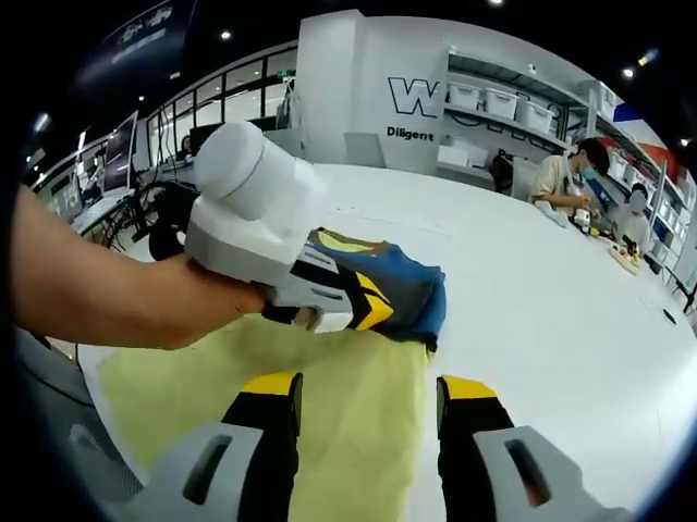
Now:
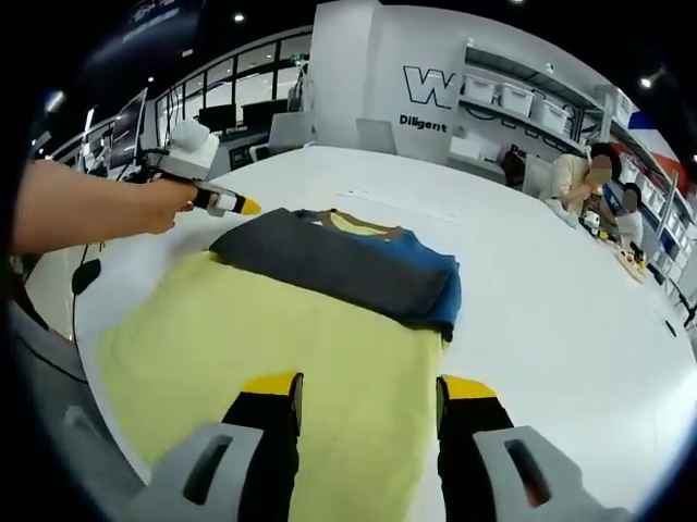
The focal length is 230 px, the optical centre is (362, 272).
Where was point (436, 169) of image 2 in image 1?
[424, 179]
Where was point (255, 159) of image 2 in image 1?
hidden
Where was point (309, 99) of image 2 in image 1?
[297, 115]
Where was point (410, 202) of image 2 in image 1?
[396, 216]
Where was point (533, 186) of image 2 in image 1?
[521, 189]
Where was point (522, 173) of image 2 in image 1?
[510, 177]
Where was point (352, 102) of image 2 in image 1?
[339, 117]
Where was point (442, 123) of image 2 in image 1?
[429, 132]
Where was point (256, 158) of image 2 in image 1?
hidden
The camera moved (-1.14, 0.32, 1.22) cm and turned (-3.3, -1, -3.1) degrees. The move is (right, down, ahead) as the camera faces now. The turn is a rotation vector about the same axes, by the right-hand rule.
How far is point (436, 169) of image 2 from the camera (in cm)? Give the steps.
Same point in image 1: (424, 179)
Lens distortion: too large to triangulate
Depth by eye: about 82.2 cm
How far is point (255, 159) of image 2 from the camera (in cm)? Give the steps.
Same point in image 1: hidden, so can't triangulate
Depth by eye: about 182.6 cm
